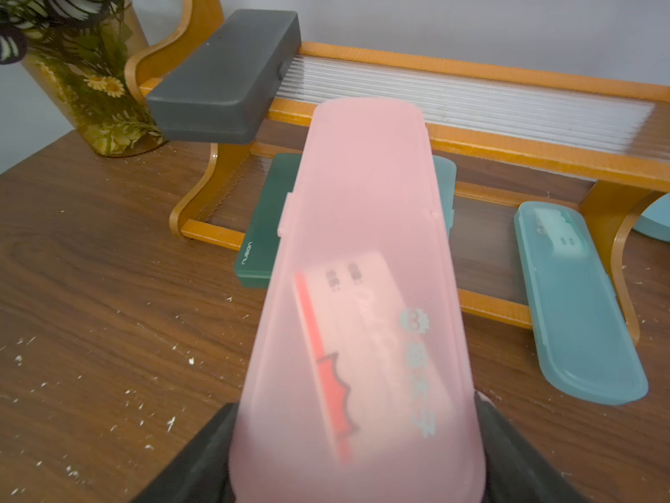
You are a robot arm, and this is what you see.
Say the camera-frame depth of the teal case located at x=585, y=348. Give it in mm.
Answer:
244 millimeters.
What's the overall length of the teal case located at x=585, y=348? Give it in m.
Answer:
0.220 meters.
